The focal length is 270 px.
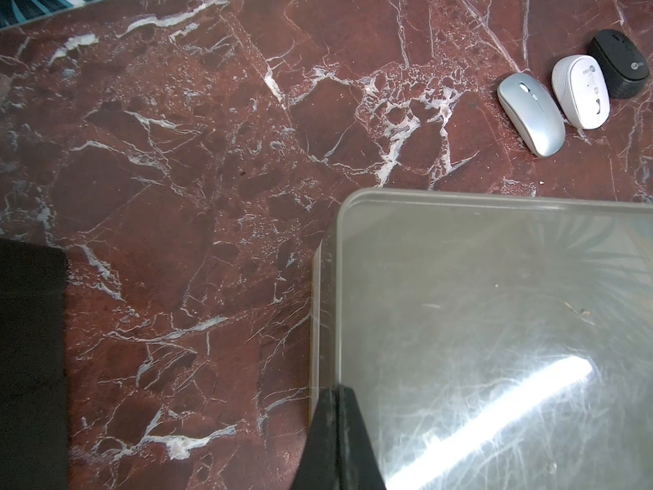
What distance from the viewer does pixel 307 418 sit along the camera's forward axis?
295 millimetres

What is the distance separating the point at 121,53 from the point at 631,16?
72.2 cm

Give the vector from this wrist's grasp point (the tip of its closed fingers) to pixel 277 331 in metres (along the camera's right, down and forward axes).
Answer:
(-0.056, 0.038, 0.207)

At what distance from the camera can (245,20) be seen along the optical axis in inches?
13.33

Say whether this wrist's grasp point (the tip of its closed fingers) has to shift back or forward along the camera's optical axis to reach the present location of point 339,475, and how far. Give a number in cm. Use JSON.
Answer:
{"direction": "back", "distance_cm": 2.0}

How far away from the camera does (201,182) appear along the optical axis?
312mm

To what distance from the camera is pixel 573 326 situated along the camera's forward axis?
135 millimetres

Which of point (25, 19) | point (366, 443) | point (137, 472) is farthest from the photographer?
point (25, 19)

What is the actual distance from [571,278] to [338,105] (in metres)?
0.291

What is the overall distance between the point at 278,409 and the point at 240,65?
370mm

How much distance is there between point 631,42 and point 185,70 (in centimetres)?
60.4

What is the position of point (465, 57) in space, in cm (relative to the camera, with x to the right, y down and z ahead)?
(19.0, -23.8, 36.5)

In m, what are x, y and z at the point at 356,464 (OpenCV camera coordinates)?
(0.007, 0.047, 0.063)

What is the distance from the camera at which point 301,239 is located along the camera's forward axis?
31.6cm

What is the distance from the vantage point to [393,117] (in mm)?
344

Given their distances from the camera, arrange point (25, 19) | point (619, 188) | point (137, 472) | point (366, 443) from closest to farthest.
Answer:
point (366, 443) → point (137, 472) → point (25, 19) → point (619, 188)

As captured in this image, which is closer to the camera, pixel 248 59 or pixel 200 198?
pixel 200 198

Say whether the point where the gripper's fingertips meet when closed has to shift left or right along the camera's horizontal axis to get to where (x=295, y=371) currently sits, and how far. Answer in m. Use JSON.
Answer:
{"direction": "left", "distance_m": 0.037}

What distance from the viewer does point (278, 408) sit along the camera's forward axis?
0.294m

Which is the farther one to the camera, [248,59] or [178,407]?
[248,59]

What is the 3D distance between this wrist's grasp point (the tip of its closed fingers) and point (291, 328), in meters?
0.216

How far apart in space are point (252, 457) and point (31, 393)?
19.7 cm

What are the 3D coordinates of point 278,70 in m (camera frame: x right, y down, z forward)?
(-0.058, -0.200, 0.336)

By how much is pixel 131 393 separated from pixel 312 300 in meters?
0.199

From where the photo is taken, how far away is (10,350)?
0.222 metres

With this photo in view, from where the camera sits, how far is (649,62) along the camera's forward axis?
1.304ft

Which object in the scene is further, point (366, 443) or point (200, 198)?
point (200, 198)
